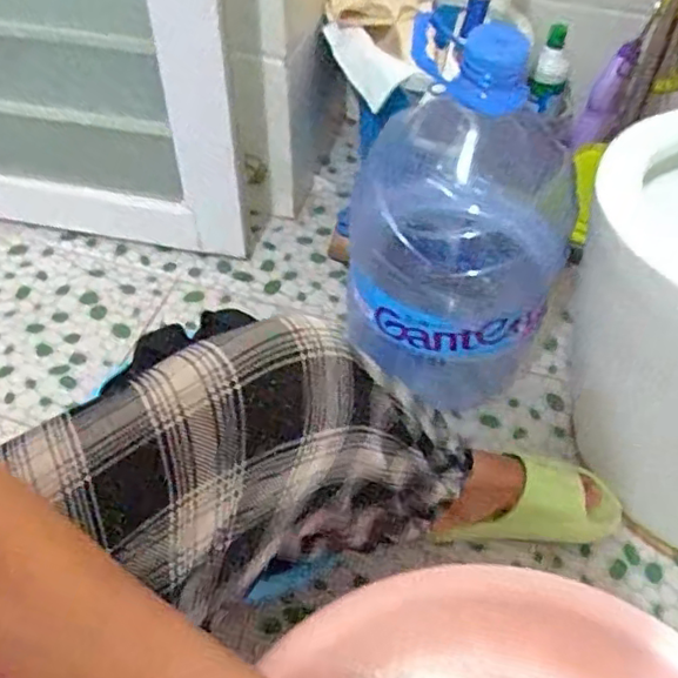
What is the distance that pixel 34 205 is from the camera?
1130 millimetres

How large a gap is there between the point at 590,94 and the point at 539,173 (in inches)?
15.32

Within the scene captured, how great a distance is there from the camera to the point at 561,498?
2.611ft

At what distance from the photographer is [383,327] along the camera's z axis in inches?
32.32

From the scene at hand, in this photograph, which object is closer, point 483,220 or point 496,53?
point 496,53

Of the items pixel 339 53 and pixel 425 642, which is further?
pixel 339 53

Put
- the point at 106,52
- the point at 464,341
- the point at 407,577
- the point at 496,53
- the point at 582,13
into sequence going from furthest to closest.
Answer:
the point at 582,13 > the point at 106,52 > the point at 464,341 > the point at 496,53 > the point at 407,577

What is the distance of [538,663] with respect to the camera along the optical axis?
507mm

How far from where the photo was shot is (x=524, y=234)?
2.989 feet

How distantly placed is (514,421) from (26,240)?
2.676 ft

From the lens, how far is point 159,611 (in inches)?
14.30

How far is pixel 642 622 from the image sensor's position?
453 millimetres

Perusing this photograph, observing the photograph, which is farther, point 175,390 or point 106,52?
point 106,52

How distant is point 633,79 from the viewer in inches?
41.94

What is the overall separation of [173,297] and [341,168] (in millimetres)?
412

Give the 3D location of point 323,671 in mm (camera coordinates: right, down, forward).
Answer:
(-10, 228, 476)

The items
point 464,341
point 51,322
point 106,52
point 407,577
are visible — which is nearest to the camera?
point 407,577

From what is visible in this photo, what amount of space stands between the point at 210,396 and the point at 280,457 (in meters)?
0.054

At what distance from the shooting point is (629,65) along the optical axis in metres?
1.042

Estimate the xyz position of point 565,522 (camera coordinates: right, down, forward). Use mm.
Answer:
(255, 207, 791)

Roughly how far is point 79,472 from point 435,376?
61.1 cm

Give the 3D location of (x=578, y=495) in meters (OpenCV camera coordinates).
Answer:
(0.275, 0.180, 0.808)

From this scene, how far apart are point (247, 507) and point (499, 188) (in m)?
0.613
